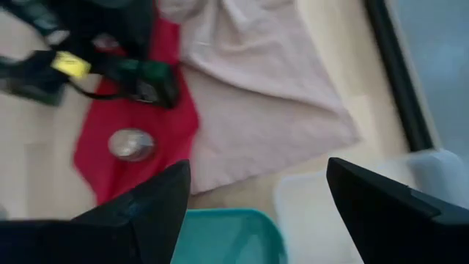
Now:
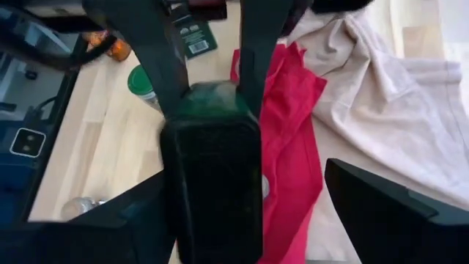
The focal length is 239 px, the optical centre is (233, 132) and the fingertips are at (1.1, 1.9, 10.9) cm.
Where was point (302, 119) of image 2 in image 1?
[167, 65]
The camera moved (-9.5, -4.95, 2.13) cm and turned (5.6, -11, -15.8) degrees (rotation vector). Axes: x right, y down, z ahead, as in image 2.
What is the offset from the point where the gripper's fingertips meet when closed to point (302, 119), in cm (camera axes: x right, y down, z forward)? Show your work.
In image 1: (167, 65)
Lens distortion: small
Corrected for the turn = (167, 65) rotated by (-5.6, 11, 15.8) degrees = (231, 82)
Parallax in x = 231 - 302 = -71 px
Pixels from centre = 231 - 233 = -2 px
Depth = (focal length · move right - pixels from centre · move ahead) / parallax = (239 · (-9.5) - (-2) · 2.13) / (-71) = (-2270.5 - (-4.26)) / (-71) = -2266.24 / (-71) = 31.9 cm
Right of the camera = (x - centre x) · depth / focal length = (302 - 233) · 31.9 / 239 = 9.2 cm
Down from the camera = (y - centre y) · depth / focal length = (119 - 132) · 31.9 / 239 = -1.7 cm
Offset = (right, down, depth) - fingertips = (9.2, -1.7, 31.9) - (1.1, 1.9, 10.9) = (8.1, -3.6, 21.0) cm
Would closing now pinch that exact spot? no
